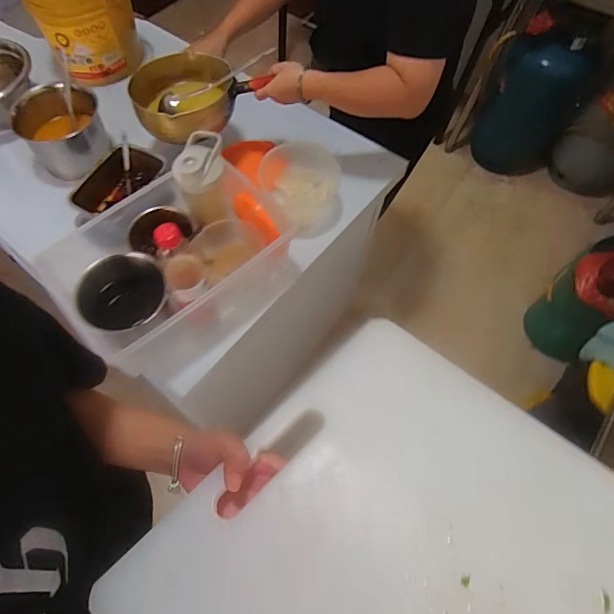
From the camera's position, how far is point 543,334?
4.671ft

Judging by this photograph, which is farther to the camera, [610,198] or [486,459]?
[610,198]

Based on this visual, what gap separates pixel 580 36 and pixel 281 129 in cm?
115.3

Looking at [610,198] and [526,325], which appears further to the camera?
[610,198]

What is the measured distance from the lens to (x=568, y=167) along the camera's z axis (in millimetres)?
1828

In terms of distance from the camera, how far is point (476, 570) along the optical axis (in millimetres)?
289

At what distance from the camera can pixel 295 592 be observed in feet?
0.987

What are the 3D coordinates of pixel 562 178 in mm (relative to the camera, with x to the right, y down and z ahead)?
(1046, -525, 1877)

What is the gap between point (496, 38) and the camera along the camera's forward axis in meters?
1.633

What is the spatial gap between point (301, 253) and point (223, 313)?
20.8 cm

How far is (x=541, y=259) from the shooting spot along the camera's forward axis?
1833mm

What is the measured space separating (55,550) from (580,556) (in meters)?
0.366

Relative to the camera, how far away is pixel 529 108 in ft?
5.774

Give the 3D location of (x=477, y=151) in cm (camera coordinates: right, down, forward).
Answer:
(75.2, -69.1, 200.7)

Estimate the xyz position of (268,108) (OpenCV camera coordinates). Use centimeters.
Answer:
(-9.3, -44.4, 96.8)

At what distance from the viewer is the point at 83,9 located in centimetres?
86.1

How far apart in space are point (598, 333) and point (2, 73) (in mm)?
1544

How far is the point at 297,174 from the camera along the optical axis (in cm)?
88.7

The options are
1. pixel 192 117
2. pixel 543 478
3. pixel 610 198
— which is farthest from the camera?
pixel 610 198

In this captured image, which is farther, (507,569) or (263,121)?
(263,121)

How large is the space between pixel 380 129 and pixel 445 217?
3.211 feet

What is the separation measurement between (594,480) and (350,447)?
0.176 m

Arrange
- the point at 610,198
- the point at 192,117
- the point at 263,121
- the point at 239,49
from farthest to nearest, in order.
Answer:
the point at 610,198 → the point at 239,49 → the point at 263,121 → the point at 192,117
